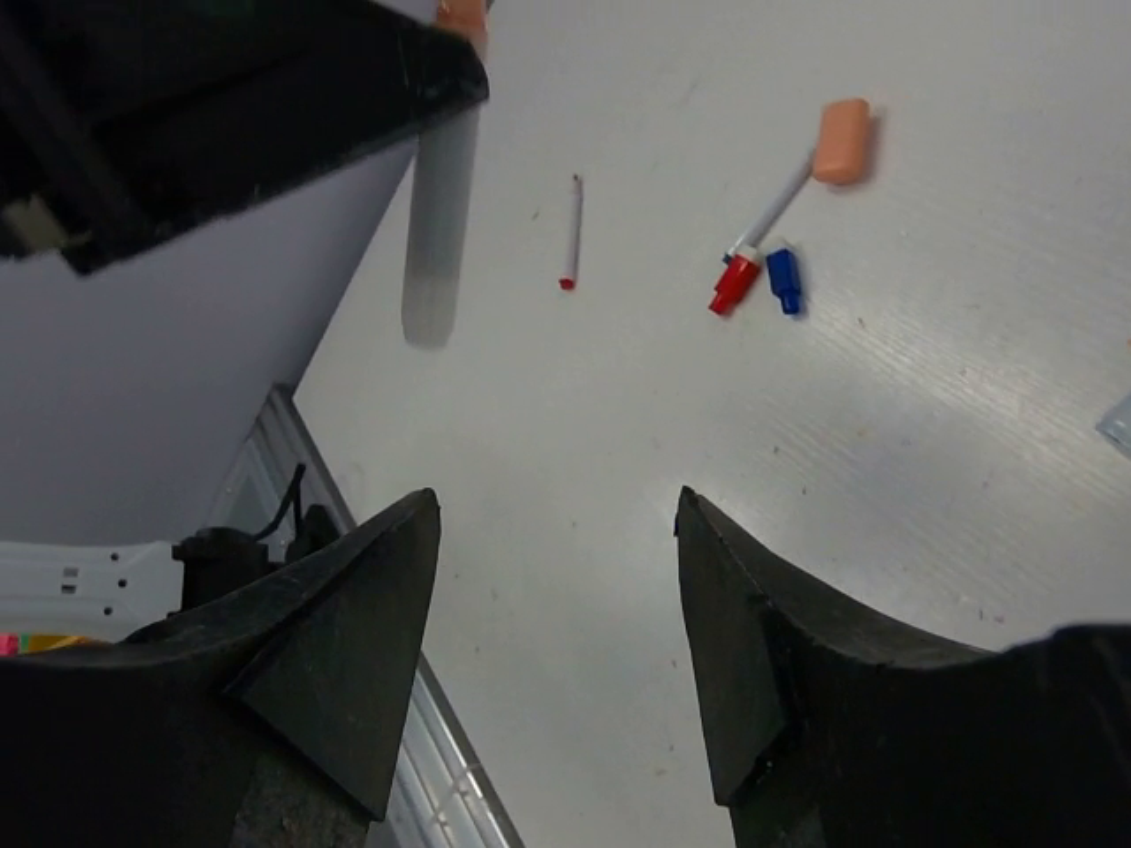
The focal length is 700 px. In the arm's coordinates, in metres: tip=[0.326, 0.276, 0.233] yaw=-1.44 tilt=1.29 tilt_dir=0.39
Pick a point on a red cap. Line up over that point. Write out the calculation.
Red cap: pixel (739, 274)
Going straight down, the gripper lands at: (907, 580)
Error right in the picture ≈ -0.061 m
Error up in the picture ≈ 0.167 m
Picture right, in the arm's axes = (cos(yaw), sin(yaw)) = (cos(-1.44), sin(-1.44)) = (0.130, -0.991)
Picture up, in the arm's axes = (-sin(yaw), cos(yaw)) = (0.991, 0.130)
Move = error right × picture right + error up × picture up = -0.061 × (0.130, -0.991) + 0.167 × (0.991, 0.130) = (0.158, 0.082) m
Target = tip + move = (0.326, 0.276) + (0.158, 0.082) = (0.484, 0.358) m
Length of the move = √(0.158² + 0.082²) = 0.178 m
Lined up already (within 0.02 m)? 0.178 ≥ 0.02, so no
